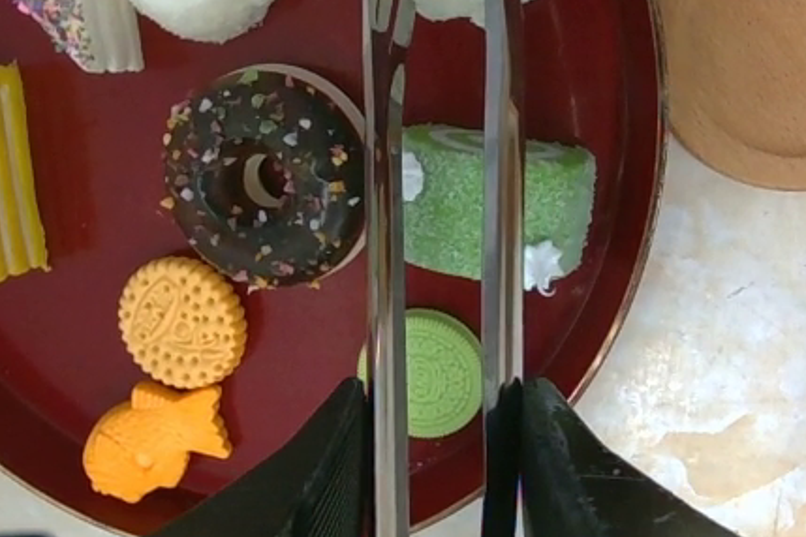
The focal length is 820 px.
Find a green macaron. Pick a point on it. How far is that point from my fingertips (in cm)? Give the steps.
Where the fingertips would meet: at (445, 400), depth ≈ 14.9 cm
Green macaron: at (440, 342), depth ≈ 26.6 cm
Forward = object depth − fingertip depth = 26.6 − 14.9 = 11.7 cm
Right of the fingertips ≈ -0.2 cm
Down from the fingertips ≈ -0.4 cm
Total distance = √(forward² + right² + down²) = √(11.7² + (-0.2)² + (-0.4)²) = 11.7 cm
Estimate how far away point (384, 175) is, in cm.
18.5
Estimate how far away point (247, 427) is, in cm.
30.4
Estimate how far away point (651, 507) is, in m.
0.088
